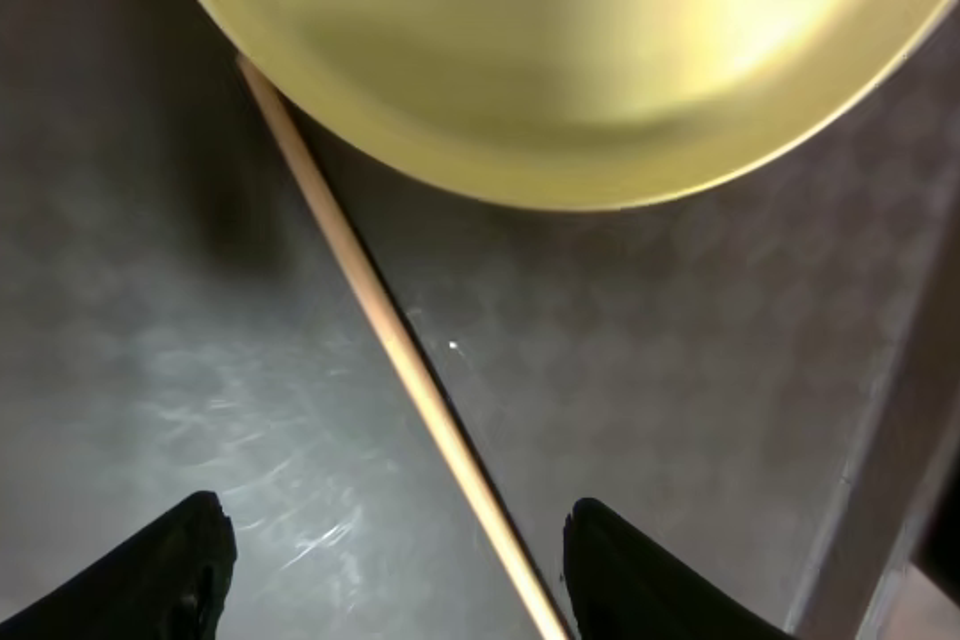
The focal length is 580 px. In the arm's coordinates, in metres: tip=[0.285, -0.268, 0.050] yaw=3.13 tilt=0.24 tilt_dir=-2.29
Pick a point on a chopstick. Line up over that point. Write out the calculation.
Chopstick: at (393, 338)
Spot straight below the gripper: (360, 393)
Offset right in the image ≈ 0.009 m
Offset up in the image ≈ 0.014 m
Image right, in the arm's axes = (cos(yaw), sin(yaw)) = (cos(3.13), sin(3.13)) = (-1.000, 0.012)
Image up, in the arm's axes = (-sin(yaw), cos(yaw)) = (-0.012, -1.000)
Move = offset right × image right + offset up × image up = 0.009 × (-1.000, 0.012) + 0.014 × (-0.012, -1.000) = (-0.009, -0.014) m
Target = tip + move = (0.285, -0.268) + (-0.009, -0.014) = (0.276, -0.282) m
Distance to move = √((-0.009)² + (-0.014)²) = 0.017 m
Lined up to begin with (within 0.02 m)? 0.017 < 0.02, so yes
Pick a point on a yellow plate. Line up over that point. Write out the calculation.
Yellow plate: at (571, 88)
Spot straight below the gripper: (360, 393)
Offset right in the image ≈ 0.049 m
Offset up in the image ≈ 0.074 m
Image right, in the arm's axes = (cos(yaw), sin(yaw)) = (cos(3.13), sin(3.13)) = (-1.000, 0.012)
Image up, in the arm's axes = (-sin(yaw), cos(yaw)) = (-0.012, -1.000)
Move = offset right × image right + offset up × image up = 0.049 × (-1.000, 0.012) + 0.074 × (-0.012, -1.000) = (-0.050, -0.073) m
Target = tip + move = (0.285, -0.268) + (-0.050, -0.073) = (0.235, -0.341) m
Distance to move = √((-0.050)² + (-0.073)²) = 0.088 m
Lined up to begin with (within 0.02 m)? 0.088 ≥ 0.02, so no
